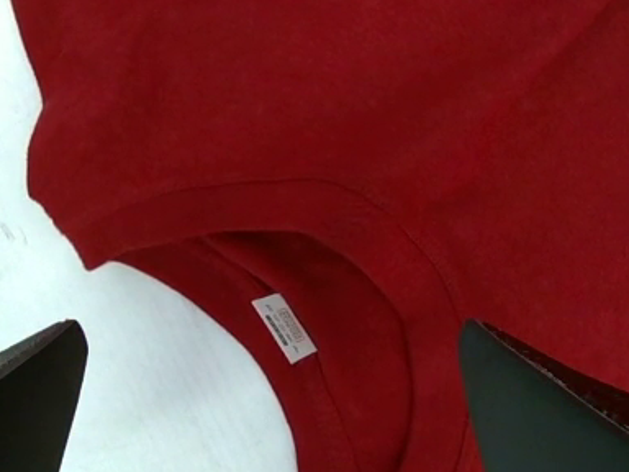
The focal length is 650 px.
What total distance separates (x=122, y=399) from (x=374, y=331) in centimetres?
11.3

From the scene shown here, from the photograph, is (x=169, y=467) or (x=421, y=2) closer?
(x=421, y=2)

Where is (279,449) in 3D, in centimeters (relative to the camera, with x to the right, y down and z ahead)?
(-1.4, 8.4, 24.8)

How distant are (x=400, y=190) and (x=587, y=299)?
71mm

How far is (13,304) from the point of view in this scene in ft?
0.913

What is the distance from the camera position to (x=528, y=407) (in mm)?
110

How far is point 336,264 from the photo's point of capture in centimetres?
23.9

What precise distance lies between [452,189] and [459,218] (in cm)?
1.0

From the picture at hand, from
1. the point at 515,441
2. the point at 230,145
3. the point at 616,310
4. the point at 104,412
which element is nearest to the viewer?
the point at 515,441

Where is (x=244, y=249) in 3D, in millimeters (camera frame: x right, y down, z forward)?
(-27, 5, 245)

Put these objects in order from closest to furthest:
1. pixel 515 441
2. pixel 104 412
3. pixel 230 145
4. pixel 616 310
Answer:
1. pixel 515 441
2. pixel 616 310
3. pixel 230 145
4. pixel 104 412

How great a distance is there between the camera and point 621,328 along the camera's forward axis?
21.3 cm

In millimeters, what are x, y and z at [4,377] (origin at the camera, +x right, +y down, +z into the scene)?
(-53, 24, 105)

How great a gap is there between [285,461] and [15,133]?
18.0 centimetres

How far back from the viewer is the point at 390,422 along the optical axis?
0.237 m

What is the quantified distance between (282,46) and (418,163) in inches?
2.53

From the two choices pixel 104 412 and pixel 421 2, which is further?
pixel 104 412

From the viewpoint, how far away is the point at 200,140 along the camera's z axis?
240 mm

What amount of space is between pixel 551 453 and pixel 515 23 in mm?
156

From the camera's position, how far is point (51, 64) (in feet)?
0.846

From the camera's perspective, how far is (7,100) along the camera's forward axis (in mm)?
275

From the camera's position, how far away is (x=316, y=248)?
0.240 m

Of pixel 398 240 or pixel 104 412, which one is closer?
pixel 398 240
